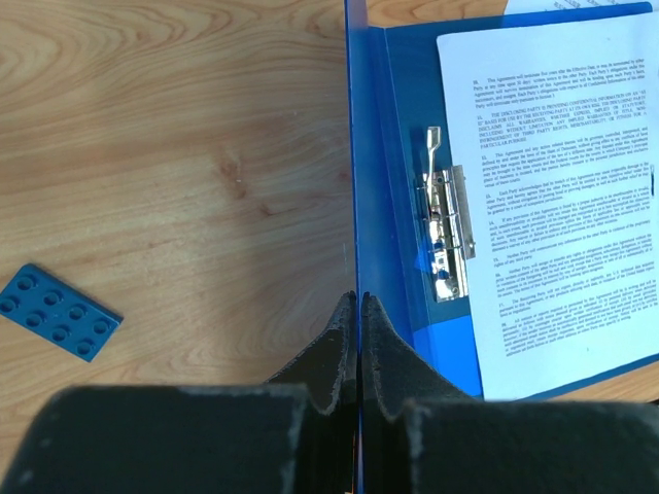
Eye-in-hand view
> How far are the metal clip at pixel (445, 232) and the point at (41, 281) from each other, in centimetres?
26.7
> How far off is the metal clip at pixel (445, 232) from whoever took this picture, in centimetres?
33.1
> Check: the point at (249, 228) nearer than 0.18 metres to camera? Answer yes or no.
No
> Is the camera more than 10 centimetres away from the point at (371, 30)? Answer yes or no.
Yes
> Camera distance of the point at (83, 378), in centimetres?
29.7
